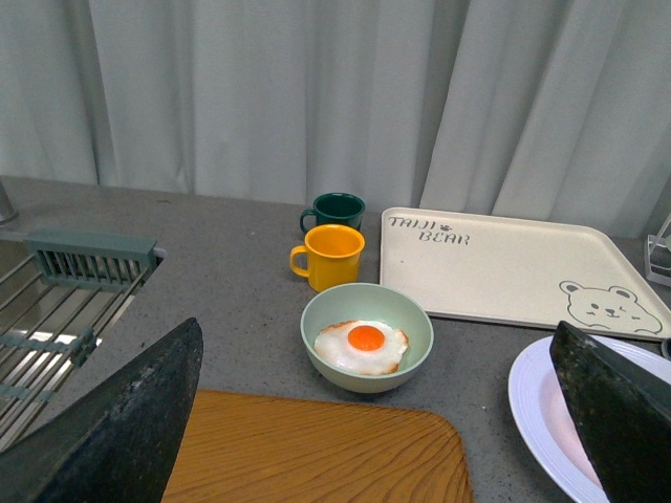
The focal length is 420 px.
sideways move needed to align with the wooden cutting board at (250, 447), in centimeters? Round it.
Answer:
8cm left
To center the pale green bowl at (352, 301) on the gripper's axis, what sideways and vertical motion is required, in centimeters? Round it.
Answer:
1cm right, 22cm down
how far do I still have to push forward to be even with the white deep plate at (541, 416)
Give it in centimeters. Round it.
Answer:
18cm
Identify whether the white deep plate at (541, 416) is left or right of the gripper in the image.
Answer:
right
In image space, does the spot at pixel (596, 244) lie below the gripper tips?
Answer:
no
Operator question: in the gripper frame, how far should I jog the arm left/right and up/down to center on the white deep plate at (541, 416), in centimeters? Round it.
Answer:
18cm right, 25cm down
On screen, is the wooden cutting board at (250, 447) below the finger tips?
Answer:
yes
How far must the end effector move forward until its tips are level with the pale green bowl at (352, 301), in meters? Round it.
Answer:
0.31m
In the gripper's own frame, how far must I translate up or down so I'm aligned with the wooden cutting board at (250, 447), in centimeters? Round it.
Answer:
25cm down
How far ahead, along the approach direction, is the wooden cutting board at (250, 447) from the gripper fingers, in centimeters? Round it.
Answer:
15cm
